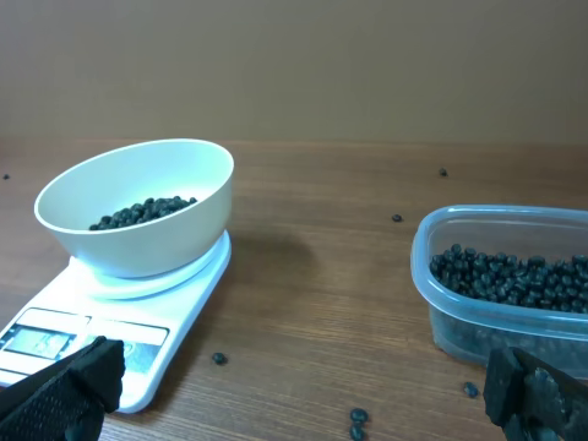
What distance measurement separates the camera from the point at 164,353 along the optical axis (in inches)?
11.53

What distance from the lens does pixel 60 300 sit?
0.347 m

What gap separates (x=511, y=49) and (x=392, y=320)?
1.296ft

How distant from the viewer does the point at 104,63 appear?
2.163 ft

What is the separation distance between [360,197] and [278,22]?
0.906 feet

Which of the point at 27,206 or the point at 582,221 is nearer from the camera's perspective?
the point at 582,221

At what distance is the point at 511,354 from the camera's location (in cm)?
8.7

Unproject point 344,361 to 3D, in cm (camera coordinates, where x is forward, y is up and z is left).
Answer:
(29.4, -10.5, -3.8)

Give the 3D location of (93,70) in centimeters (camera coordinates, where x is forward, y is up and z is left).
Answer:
(67.3, 25.2, 33.5)

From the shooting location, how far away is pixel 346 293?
35.2 cm

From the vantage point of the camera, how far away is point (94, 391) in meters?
0.087

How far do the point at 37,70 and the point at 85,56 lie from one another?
111 millimetres

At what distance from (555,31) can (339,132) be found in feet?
0.992

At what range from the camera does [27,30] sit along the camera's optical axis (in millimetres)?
663

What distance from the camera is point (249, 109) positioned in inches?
25.08

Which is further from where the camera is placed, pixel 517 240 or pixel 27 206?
pixel 27 206
